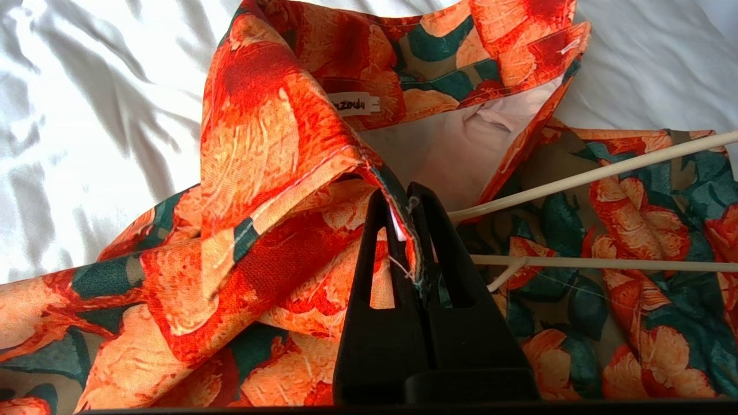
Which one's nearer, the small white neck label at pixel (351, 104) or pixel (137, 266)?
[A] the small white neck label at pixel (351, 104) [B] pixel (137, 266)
[B] pixel (137, 266)
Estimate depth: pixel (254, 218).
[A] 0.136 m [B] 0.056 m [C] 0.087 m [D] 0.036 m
[A] 0.136 m
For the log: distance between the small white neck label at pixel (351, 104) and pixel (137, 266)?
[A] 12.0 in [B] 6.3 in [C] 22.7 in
[B] 6.3 in
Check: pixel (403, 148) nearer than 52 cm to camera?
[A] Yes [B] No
[A] Yes
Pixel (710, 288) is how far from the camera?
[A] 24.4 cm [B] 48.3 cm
[A] 24.4 cm
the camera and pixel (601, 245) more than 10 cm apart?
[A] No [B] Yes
[B] Yes
